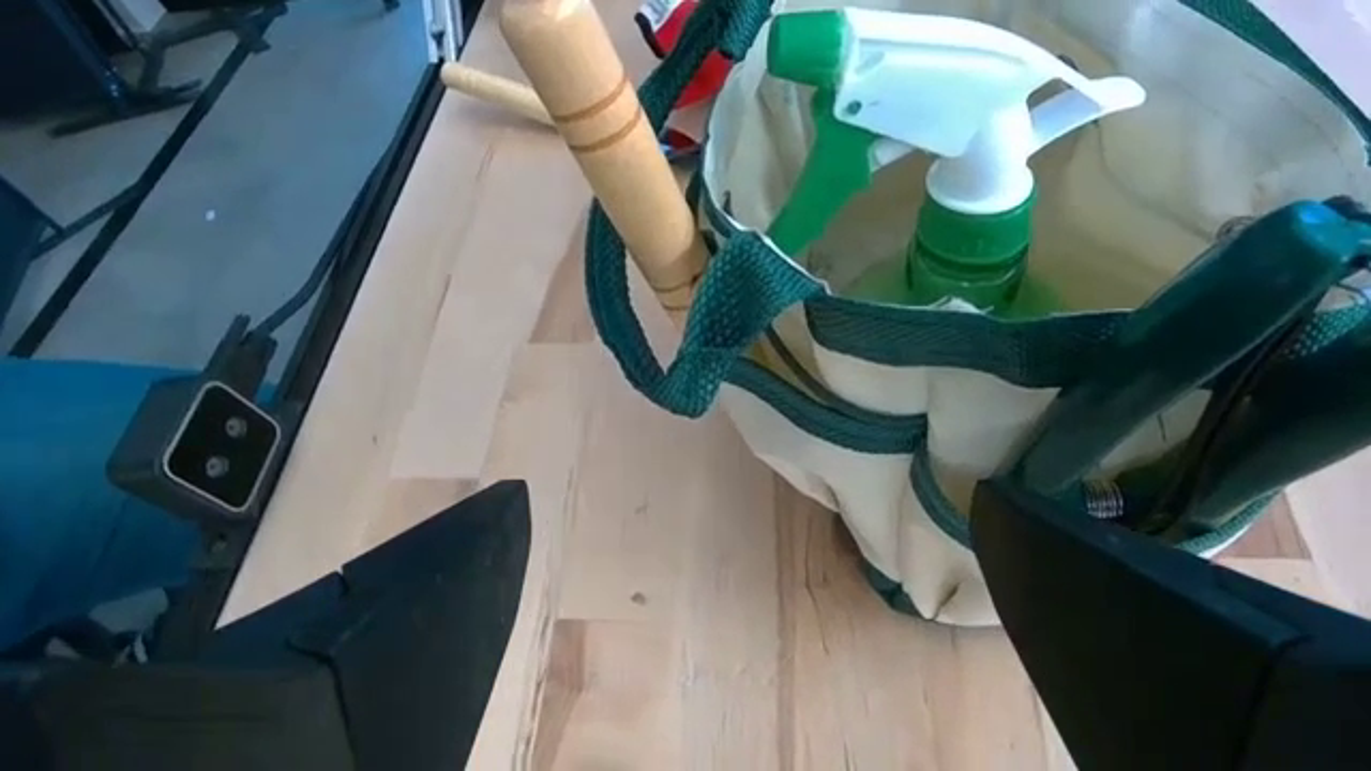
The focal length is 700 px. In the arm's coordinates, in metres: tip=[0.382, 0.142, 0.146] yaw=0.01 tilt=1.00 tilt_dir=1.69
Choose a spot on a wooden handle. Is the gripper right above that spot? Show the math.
Wooden handle: pixel (603, 116)
Spot straight below the gripper: (810, 708)
Error right in the image ≈ -0.020 m
Error up in the image ≈ 0.055 m
Image right, in the arm's axes = (cos(yaw), sin(yaw)) = (cos(0.01), sin(0.01)) = (1.000, 0.010)
Image up, in the arm's axes = (-sin(yaw), cos(yaw)) = (-0.010, 1.000)
Move = error right * image right + error up * image up = -0.020 * (1.000, 0.010) + 0.055 * (-0.010, 1.000) = (-0.021, 0.055) m
Goal = tip + move = (0.382, 0.142) + (-0.021, 0.055) = (0.361, 0.197) m
Length of the move = sqrt((-0.021)^2 + 0.055^2) = 0.059 m
Lined up (within 0.02 m)? 0.059 >= 0.02, so no
